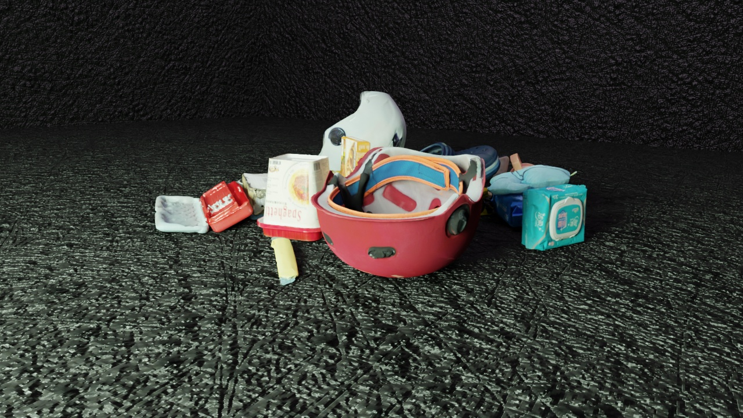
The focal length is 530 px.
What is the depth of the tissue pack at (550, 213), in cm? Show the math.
Opposite edges: (554, 186), (554, 248)
Physical span ≈ 9.9 cm
Apparent span = 248 - 186 = 62 px
Depth = focal length · physical span / apparent span = 530 · 9.9 / 62 = 84.6 cm
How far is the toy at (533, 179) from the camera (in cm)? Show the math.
Opposite edges: (488, 188), (569, 171)
Physical span ≈ 15.4 cm
Apparent span = √((569 - 488)² + (188 - 171)²) = 83 px
Depth = focal length · physical span / apparent span = 530 · 15.4 / 83 = 98.3 cm
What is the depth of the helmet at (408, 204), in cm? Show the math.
Opposite edges: (313, 204), (481, 204)
Physical span ≈ 21.8 cm
Apparent span = 481 - 313 = 168 px
Depth = focal length · physical span / apparent span = 530 · 21.8 / 168 = 68.8 cm
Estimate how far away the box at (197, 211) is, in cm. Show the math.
Opposite edges: (154, 222), (249, 200)
Physical span ≈ 16.8 cm
Apparent span = √((249 - 154)² + (222 - 200)²) = 98 px
Depth = focal length · physical span / apparent span = 530 · 16.8 / 98 = 90.9 cm
